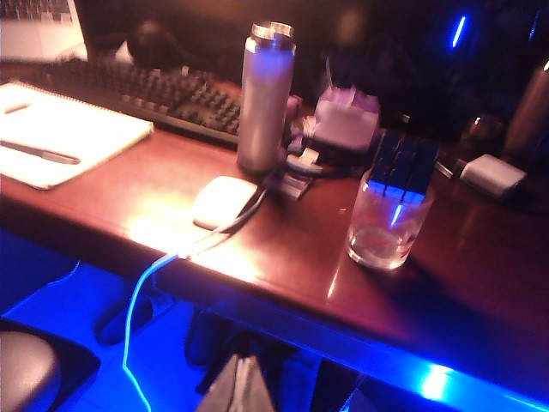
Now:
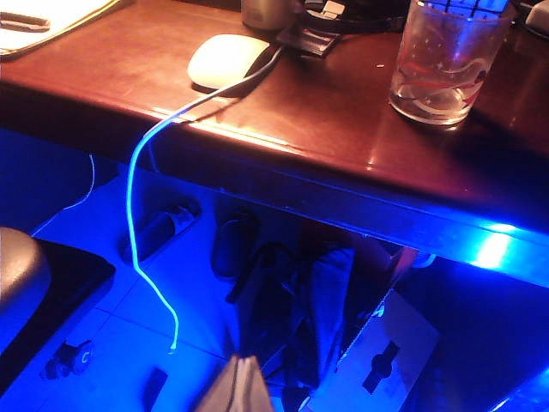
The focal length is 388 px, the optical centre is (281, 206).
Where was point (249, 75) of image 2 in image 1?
[239, 215]
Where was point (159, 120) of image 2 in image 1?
[165, 254]
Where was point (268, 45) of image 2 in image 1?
[256, 188]
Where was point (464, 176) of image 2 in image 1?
[398, 316]
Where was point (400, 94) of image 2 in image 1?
[353, 243]
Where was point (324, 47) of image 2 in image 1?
[300, 191]
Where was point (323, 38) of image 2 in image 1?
[300, 181]
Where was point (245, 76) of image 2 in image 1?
[236, 217]
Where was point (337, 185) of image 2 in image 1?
[301, 317]
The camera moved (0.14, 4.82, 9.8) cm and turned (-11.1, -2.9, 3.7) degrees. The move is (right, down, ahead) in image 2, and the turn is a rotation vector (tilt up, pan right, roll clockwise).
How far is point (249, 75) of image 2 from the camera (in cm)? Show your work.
In image 1: (239, 215)
Lens distortion: small
Without the rotation = (239, 215) rotated by (11.1, 2.9, -3.7) degrees = (257, 141)
Shift in y = 141 − 75 = 66 px
Pixels from centre = 141 − 206 = -65 px
Depth = (focal length × move down − pixels from centre × move ahead) / shift = (388 × 4.82 − (-65) × 9.8) / 66 = (1870.16 − (-637)) / 66 = 2507.16 / 66 = 38.0 cm
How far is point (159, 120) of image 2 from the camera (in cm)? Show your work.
In image 1: (165, 254)
Lens distortion: small
Without the rotation = (165, 254) rotated by (11.1, 2.9, -3.7) degrees = (188, 185)
Shift in y = 185 − 120 = 65 px
Pixels from centre = 185 − 206 = -21 px
Depth = (focal length × move down − pixels from centre × move ahead) / shift = (388 × 4.82 − (-21) × 9.8) / 65 = (1870.16 − (-205.8)) / 65 = 2075.96 / 65 = 31.9 cm
